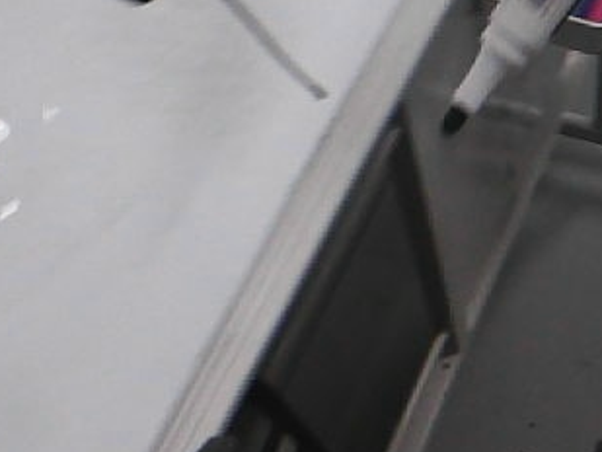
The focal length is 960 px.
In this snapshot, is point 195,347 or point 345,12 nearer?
point 195,347

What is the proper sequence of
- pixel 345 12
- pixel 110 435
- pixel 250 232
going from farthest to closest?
pixel 345 12 → pixel 250 232 → pixel 110 435

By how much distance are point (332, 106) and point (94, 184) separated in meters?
0.095

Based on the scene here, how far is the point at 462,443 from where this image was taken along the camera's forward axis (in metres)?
1.142

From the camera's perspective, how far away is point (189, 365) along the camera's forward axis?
1.041 feet

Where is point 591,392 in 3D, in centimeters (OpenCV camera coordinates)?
(35.2, 20.3, 113.5)

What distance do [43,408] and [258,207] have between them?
95 millimetres

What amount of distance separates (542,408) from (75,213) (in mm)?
938

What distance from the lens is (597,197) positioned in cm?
126.5

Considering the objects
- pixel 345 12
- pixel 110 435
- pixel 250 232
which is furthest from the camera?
pixel 345 12

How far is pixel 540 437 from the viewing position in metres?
1.123

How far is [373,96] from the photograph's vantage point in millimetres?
365

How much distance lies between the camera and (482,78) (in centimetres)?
21.7

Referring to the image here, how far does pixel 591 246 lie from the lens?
1232 millimetres

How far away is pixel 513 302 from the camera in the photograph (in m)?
1.218

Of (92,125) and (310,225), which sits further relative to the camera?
(310,225)

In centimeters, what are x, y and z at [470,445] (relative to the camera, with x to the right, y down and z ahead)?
(20.3, 26.4, 113.9)

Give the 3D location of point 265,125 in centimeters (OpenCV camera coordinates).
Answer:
(-1.2, -3.5, 34.2)

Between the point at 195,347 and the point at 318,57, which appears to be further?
the point at 318,57

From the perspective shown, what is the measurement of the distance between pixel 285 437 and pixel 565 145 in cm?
95.8

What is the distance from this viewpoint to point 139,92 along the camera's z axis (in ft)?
1.043

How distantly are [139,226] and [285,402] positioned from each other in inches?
6.90

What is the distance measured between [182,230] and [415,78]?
12.3 centimetres
